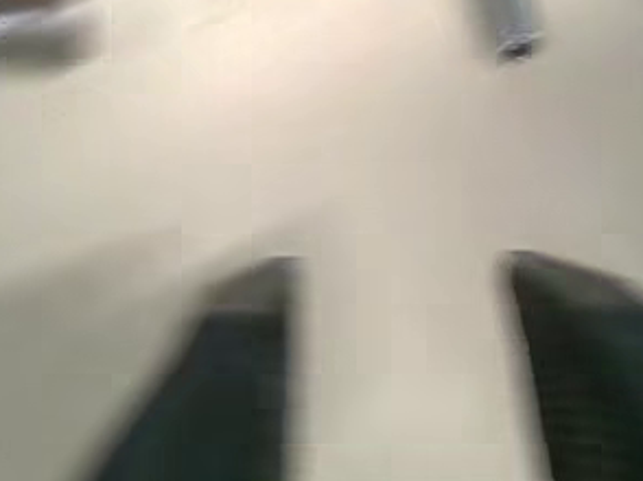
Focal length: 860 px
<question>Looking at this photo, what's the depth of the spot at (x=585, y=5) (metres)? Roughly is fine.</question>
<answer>0.21 m</answer>
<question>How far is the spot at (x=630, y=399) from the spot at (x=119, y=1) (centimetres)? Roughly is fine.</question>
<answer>15 cm</answer>
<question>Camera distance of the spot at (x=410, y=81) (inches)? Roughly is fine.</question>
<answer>8 in</answer>
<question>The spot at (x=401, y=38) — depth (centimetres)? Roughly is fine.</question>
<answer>20 cm</answer>
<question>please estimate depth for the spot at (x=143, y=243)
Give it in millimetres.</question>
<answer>154 mm</answer>
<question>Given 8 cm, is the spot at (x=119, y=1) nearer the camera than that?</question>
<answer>no</answer>
